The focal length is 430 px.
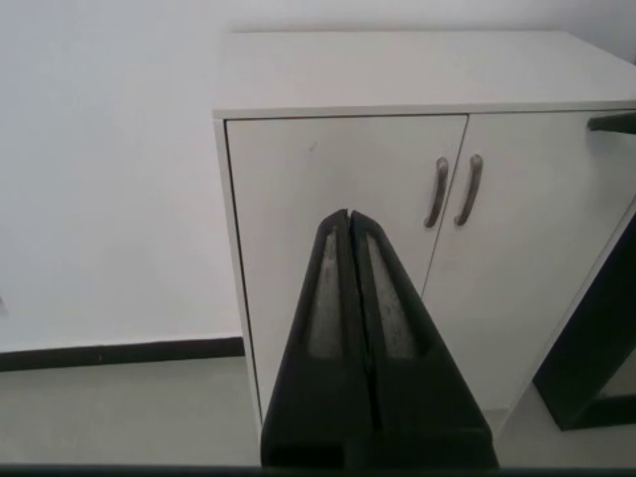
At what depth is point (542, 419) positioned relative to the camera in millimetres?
916

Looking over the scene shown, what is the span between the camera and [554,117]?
0.42m

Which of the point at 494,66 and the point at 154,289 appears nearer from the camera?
the point at 494,66

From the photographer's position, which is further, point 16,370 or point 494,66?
point 16,370

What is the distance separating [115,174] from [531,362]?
0.72m

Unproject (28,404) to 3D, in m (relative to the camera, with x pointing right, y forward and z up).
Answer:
(-0.605, 0.885, -0.347)

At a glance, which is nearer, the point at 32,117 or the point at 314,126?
the point at 314,126

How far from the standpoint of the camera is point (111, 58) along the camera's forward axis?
0.58m

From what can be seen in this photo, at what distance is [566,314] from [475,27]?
427 millimetres

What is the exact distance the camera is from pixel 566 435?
2.943ft

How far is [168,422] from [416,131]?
30.45 inches

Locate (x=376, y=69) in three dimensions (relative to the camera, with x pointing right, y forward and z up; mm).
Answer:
(62, 463, 179)

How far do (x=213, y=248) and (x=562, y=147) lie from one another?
0.57m

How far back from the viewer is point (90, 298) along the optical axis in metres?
0.84

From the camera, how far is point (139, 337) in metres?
0.92

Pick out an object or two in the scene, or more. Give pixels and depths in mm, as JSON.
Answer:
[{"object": "cabinet", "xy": [422, 73], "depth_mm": 455}]

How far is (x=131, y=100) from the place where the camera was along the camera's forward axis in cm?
61.3

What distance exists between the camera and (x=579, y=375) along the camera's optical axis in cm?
80.2
